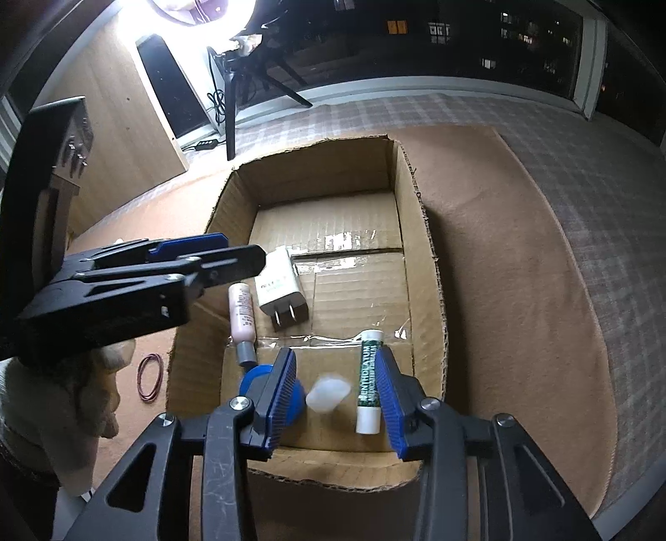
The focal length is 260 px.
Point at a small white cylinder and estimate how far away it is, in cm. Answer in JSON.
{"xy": [327, 395], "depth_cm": 17.4}
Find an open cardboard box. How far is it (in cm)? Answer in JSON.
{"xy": [426, 250], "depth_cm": 15.1}
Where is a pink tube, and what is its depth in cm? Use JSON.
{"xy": [240, 316], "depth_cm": 19.9}
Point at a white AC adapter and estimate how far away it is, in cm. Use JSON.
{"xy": [280, 287], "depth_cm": 19.9}
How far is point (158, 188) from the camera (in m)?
0.42
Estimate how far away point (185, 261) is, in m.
0.10
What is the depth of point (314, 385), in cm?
18.0
